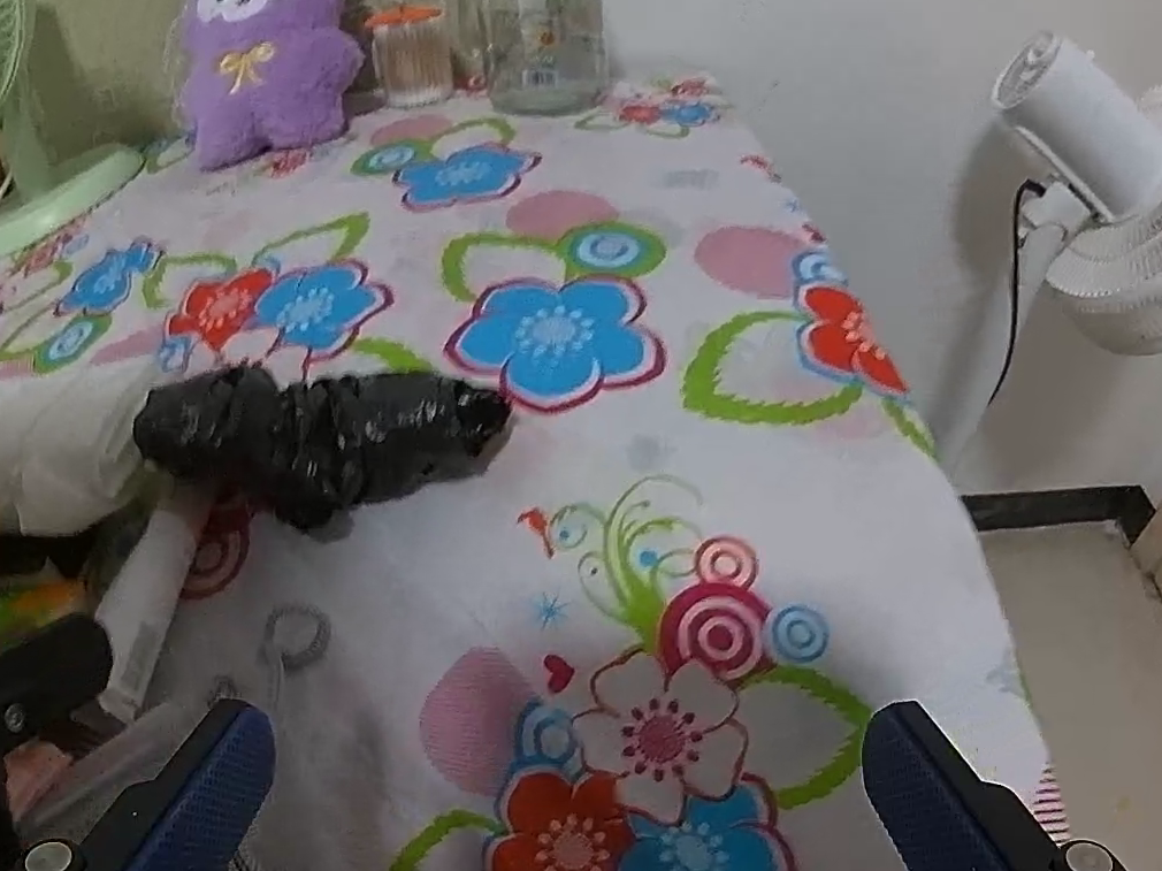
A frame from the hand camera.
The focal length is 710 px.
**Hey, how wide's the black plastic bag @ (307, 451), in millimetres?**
44 millimetres

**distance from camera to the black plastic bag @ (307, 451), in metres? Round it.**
0.20 metres

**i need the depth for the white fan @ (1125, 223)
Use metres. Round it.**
0.41 metres

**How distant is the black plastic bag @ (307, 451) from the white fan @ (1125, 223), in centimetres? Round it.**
61 centimetres

